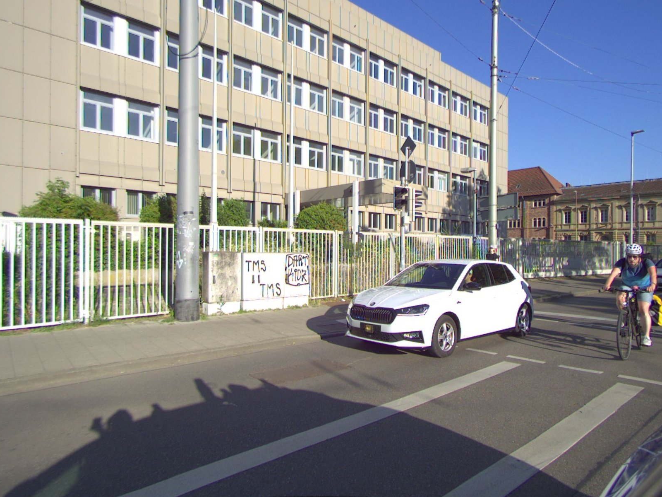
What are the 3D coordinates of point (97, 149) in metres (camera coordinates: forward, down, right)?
(23.00, -5.43, -13.32)

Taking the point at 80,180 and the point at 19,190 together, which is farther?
the point at 80,180

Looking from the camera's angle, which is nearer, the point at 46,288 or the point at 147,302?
the point at 46,288

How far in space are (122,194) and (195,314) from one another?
18598 millimetres

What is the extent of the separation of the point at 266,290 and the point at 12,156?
1869 centimetres

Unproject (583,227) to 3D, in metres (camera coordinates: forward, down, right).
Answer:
(71.07, -3.44, 42.92)

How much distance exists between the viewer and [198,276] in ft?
30.5

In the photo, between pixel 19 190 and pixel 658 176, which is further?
pixel 658 176

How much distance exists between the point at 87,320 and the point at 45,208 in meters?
5.12

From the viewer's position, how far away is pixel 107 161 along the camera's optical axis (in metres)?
23.3

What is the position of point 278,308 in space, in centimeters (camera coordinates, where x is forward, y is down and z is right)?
(1005, 141, -130)

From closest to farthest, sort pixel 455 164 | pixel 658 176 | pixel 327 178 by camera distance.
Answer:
pixel 327 178, pixel 455 164, pixel 658 176

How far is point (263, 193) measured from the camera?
3034cm

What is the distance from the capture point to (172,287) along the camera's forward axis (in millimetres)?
8795

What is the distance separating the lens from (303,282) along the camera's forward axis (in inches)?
419

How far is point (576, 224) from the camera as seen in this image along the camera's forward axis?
236ft

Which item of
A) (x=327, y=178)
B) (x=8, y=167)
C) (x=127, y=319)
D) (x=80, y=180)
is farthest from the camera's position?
(x=327, y=178)

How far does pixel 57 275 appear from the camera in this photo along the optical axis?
8.82 m

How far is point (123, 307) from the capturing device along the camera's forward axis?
8.25 metres

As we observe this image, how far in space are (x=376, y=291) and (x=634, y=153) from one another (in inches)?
1064

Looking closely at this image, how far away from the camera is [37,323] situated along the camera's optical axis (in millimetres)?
7301

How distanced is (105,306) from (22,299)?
176 centimetres

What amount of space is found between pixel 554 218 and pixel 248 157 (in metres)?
64.2
